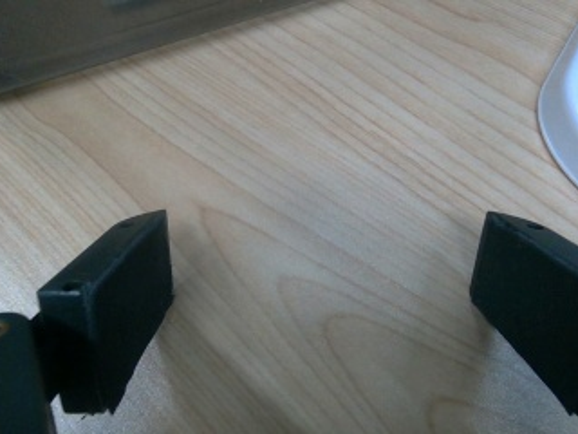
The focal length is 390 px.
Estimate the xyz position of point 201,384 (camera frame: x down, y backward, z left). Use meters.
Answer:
(0.039, -0.091, 0.021)

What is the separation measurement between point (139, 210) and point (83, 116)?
0.04m

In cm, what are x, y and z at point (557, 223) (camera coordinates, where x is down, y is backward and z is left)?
(0.2, -11.2, -7.6)

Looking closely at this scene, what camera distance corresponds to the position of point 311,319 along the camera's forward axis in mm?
99

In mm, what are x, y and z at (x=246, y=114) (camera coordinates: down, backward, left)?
(-34, -130, 14)

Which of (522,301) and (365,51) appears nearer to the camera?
(522,301)

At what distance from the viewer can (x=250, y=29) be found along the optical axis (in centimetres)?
15.0

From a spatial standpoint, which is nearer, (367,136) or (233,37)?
(367,136)

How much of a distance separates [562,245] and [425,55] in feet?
0.31

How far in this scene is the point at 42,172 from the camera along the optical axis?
119 millimetres

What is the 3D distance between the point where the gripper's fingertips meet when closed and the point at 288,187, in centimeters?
1.8

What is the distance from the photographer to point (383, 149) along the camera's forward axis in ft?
0.41

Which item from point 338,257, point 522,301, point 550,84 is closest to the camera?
point 522,301

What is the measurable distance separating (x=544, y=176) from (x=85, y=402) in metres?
0.13

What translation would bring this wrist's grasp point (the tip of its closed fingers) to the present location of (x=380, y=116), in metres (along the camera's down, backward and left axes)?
(-0.039, -0.017, -0.023)

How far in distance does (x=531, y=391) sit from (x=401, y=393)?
1.19 inches

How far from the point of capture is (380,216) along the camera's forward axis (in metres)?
0.11

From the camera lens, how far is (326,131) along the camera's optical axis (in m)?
0.13

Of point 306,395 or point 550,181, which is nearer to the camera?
point 306,395

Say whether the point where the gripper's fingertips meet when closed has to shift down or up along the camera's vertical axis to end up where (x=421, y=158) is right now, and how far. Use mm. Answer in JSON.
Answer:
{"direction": "up", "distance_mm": 25}

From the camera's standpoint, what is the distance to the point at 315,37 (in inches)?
5.83

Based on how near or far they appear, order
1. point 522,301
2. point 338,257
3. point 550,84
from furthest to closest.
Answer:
point 550,84 > point 338,257 > point 522,301

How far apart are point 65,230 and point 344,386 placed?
8.6 cm

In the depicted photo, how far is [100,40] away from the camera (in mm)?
132

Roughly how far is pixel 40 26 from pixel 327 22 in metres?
0.10

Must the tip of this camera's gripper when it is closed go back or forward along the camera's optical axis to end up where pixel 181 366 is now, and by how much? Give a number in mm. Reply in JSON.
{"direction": "back", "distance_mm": 19}

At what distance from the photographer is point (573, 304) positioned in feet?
0.22
